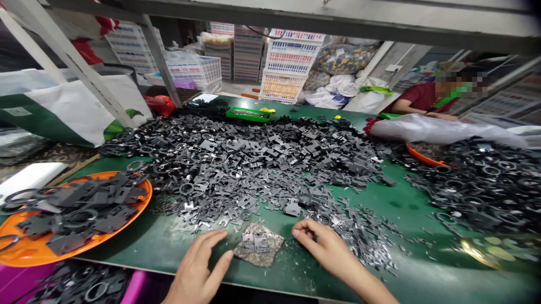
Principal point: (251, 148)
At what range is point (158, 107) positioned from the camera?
0.67 m

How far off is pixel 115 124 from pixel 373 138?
116.2 centimetres

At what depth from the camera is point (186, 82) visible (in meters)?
2.11

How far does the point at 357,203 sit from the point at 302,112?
0.80 metres

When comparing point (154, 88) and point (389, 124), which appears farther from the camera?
point (154, 88)

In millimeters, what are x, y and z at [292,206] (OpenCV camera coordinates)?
(106, 200, 350)

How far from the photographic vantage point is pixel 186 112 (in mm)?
690

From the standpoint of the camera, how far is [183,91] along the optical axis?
106.6 cm

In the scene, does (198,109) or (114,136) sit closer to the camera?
(114,136)

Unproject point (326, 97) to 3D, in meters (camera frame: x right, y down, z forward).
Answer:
(1.157, -1.047, 2.068)

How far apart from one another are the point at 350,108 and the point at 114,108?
8.381 ft

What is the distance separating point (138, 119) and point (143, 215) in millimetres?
499

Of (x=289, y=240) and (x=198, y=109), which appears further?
(x=198, y=109)

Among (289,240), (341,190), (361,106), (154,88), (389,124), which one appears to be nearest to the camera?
(289,240)

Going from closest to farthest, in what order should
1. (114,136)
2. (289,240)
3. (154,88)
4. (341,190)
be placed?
(289,240) < (341,190) < (114,136) < (154,88)

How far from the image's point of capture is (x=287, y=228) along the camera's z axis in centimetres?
32.8

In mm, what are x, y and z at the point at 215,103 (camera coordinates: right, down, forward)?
(-248, -401, 906)

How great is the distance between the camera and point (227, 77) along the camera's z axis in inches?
162.80

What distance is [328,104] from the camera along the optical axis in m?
2.12

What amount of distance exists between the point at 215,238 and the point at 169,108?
766mm

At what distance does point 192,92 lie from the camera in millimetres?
1068

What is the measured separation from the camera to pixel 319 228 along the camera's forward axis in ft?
0.83

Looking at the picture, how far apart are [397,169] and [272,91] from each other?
1.89 meters
